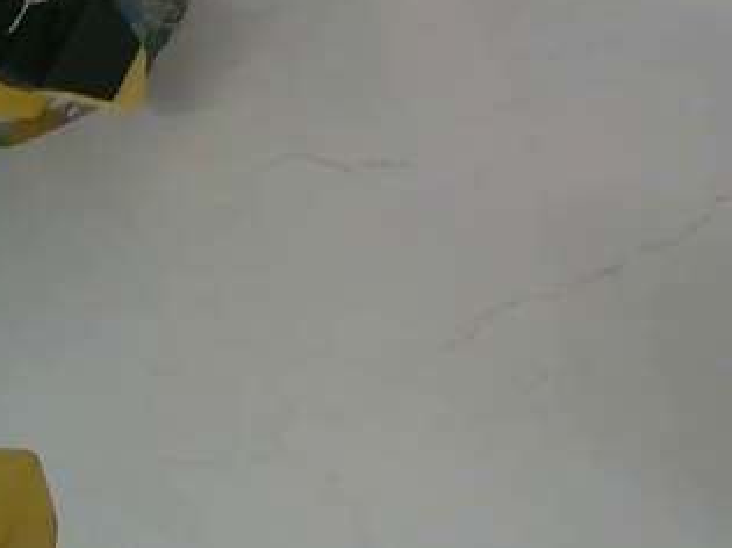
[INFO] pixel (156, 33) z-depth (m): 0.590
[INFO] 3D distance between pixel (335, 289) and pixel (338, 193) (m): 0.057
[INFO] pixel (493, 328) vs pixel (426, 24) closest: pixel (493, 328)
[INFO] camera-nearest of pixel (335, 289) and pixel (282, 530): pixel (282, 530)
[INFO] range to pixel (319, 161) (m): 0.474
[INFO] straight-line distance pixel (156, 33) to pixel (319, 161) (m): 0.186
[INFO] pixel (338, 193) distance to camera (m): 0.456
